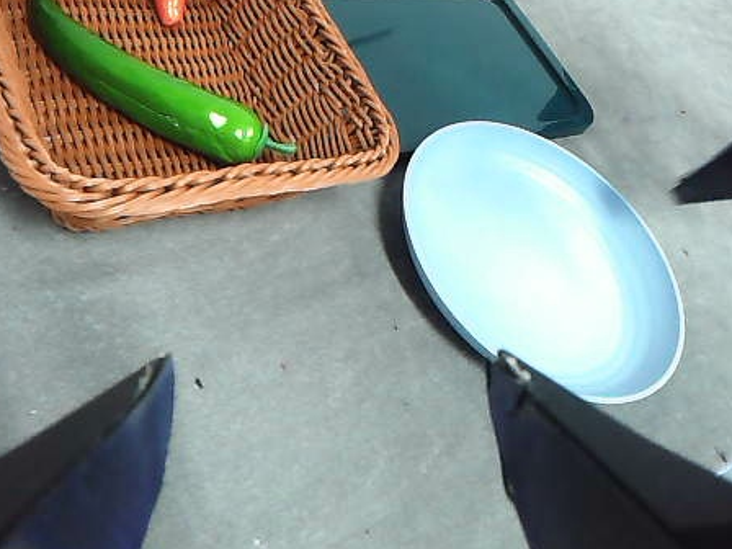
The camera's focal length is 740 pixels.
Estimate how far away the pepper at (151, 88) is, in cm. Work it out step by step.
Real span ≈ 14.1 cm
Edge pixels: (28, 11), (259, 156)
Span in pixels = sqrt((259 - 28)^2 + (156 - 11)^2) = 273 px
Distance = focal length * real span / span in pixels = 740 * 14.1 / 273 = 38.2 cm
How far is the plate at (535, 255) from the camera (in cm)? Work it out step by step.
Real span ≈ 19.7 cm
Edge pixels: (421, 145), (661, 384)
Span in pixels = sqrt((661 - 421)^2 + (384 - 145)^2) = 339 px
Distance = focal length * real span / span in pixels = 740 * 19.7 / 339 = 43.0 cm
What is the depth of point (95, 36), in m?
0.375
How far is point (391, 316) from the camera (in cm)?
39.9
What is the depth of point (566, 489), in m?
0.100
